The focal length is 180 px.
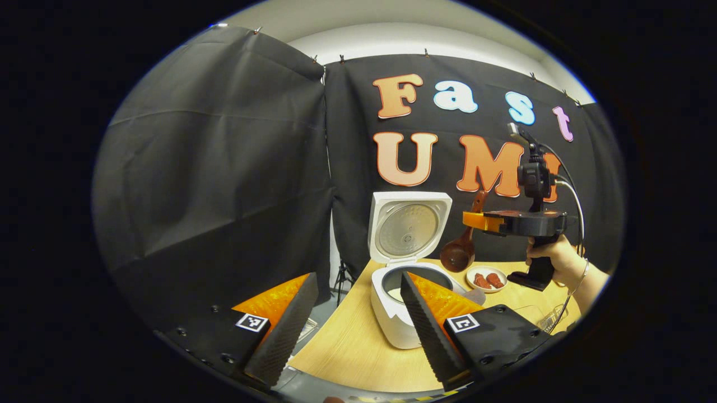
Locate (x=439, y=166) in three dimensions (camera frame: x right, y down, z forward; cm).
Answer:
(37.6, -18.3, 76.1)

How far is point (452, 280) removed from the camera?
429 mm

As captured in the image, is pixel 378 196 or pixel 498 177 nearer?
pixel 378 196

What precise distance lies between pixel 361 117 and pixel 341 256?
100.2cm

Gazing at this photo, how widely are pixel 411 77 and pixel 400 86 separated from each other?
9.5 cm

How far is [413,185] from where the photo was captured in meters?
0.846

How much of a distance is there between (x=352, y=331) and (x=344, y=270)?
2.796 ft

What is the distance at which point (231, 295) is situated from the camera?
0.430m

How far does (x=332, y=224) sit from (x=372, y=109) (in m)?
0.812

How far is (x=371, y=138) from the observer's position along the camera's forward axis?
0.898m

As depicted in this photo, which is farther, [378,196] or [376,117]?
[376,117]

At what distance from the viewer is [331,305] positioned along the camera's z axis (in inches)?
49.56

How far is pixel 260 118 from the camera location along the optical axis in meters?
0.521

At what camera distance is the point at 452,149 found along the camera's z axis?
0.716 meters

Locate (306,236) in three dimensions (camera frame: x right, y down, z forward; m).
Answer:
(-0.258, 0.199, 0.843)

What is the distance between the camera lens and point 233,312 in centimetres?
6.1

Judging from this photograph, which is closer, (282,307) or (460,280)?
(282,307)
